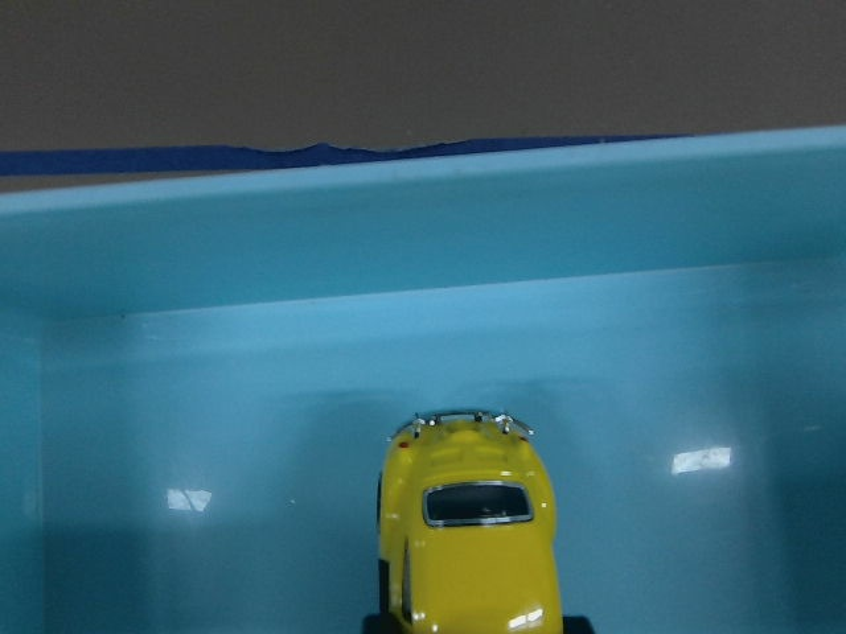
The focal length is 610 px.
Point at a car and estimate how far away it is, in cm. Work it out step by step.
Pixel: (465, 498)
Edges: (377, 521), (555, 521)
Span in the image = 555 - 377 = 178 px
Actual span ≈ 4.2 cm
Depth = focal length · actual span / span in the image = 610 · 4.2 / 178 = 14.4 cm
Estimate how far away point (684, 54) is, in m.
0.241
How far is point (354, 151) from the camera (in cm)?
23.7
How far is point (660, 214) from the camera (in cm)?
15.8
